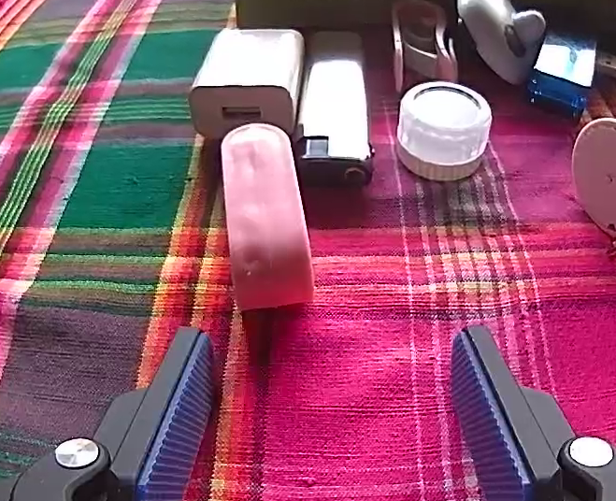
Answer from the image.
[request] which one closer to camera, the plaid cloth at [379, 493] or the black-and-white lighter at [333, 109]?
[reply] the plaid cloth
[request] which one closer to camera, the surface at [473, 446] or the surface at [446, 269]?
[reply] the surface at [473, 446]
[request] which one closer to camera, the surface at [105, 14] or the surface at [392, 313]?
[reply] the surface at [392, 313]
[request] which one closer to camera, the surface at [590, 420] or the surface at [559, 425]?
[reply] the surface at [559, 425]
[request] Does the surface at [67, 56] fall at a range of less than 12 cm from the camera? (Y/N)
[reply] N
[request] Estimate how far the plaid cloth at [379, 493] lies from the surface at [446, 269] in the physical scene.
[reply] 6 cm
